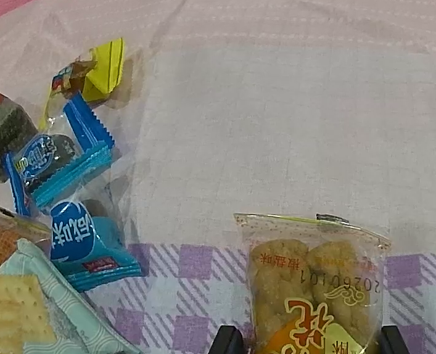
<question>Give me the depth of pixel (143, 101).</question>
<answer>19.2 centimeters</answer>
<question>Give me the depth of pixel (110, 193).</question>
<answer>16.3 centimeters</answer>
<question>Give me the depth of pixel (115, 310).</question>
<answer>13.4 centimeters</answer>
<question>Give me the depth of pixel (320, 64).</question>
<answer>18.2 centimeters</answer>
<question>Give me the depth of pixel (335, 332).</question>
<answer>9.6 centimeters</answer>
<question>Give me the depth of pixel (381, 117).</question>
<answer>15.6 centimeters</answer>
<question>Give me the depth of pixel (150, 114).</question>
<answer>18.5 centimeters</answer>
